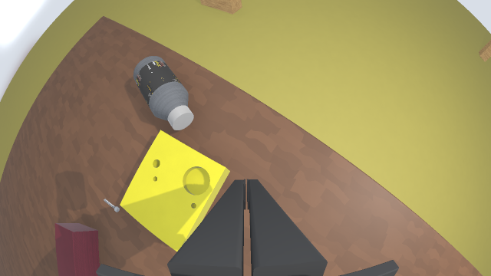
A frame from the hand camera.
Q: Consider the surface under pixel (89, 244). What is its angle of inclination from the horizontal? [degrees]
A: 90°
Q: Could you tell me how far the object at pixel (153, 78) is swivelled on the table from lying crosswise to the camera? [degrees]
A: 51°
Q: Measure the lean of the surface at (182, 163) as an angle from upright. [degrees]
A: 90°
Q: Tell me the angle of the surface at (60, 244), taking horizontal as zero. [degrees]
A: 0°
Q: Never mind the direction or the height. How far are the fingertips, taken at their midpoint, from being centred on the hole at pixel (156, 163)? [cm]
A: 11.2 centimeters
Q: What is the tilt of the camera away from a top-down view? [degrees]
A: 19°
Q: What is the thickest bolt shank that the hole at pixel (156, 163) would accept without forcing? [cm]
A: 1.0 centimeters
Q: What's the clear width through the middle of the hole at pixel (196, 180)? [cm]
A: 3.2 centimeters
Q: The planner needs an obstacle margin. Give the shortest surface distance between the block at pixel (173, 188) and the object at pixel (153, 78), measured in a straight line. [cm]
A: 0.9 centimeters
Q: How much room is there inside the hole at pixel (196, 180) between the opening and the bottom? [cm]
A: 1.0 centimeters
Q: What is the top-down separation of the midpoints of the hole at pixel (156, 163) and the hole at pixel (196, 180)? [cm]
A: 5.5 centimeters
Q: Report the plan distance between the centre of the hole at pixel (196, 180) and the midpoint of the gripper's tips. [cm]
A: 5.9 centimeters
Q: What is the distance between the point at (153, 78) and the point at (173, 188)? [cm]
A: 13.8 centimeters
